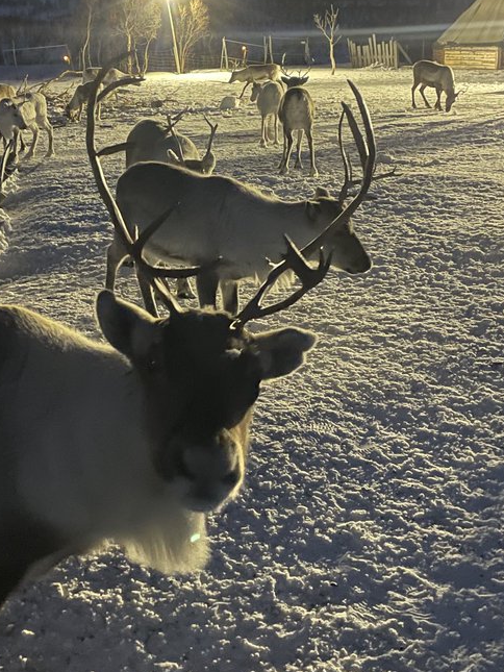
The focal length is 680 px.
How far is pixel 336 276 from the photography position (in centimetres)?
683

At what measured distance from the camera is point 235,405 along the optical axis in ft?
6.90

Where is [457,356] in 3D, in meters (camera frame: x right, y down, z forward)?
(1.53, 0.13, 5.30)

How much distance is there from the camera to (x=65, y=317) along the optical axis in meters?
5.56

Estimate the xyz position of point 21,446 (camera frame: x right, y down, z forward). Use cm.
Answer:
(-73, 34, 212)

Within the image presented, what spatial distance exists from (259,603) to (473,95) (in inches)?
914

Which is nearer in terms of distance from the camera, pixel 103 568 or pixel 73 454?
pixel 73 454

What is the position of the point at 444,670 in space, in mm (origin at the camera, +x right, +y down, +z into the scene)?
(735, 1284, 2888)

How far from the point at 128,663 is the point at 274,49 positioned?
5070cm

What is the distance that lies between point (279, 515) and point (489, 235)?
531cm

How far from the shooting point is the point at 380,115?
1843 cm

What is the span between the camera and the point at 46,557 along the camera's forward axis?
2.20 meters

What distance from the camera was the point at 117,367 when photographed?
234 centimetres

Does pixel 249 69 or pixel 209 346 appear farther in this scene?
pixel 249 69

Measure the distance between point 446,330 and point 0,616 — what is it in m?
3.97

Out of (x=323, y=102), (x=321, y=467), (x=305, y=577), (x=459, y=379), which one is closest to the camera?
(x=305, y=577)

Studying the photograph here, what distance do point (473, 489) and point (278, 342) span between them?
2.15m

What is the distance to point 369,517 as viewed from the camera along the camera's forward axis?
3685 millimetres

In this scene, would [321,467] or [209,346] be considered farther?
[321,467]

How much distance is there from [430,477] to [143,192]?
339 cm

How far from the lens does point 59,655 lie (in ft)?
9.30

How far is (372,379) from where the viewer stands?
496 centimetres

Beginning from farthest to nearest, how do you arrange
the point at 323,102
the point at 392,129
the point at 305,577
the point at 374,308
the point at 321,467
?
the point at 323,102 → the point at 392,129 → the point at 374,308 → the point at 321,467 → the point at 305,577
